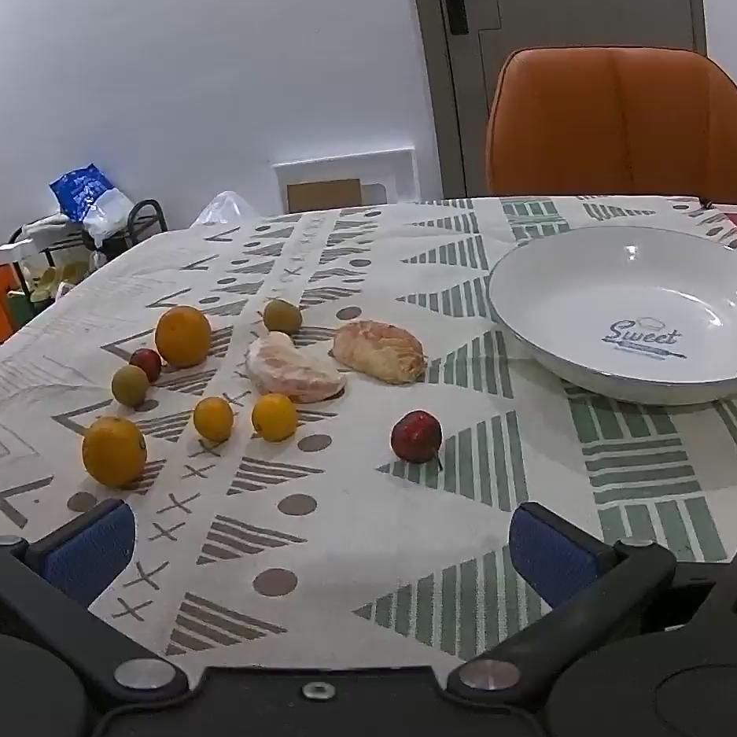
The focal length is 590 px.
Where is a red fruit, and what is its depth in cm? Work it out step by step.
Location: (418, 436)
Edges: (416, 410), (416, 462)
Size in the image = 462 − 410 = 52 px
Physical size ≈ 2.5 cm
Depth = focal length × physical size / size in the image = 590 × 2.5 / 52 = 28.4 cm
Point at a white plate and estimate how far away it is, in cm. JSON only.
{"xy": [631, 311], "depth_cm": 35.7}
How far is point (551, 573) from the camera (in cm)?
10.7
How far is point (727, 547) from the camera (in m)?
0.197
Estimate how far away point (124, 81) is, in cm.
181.8
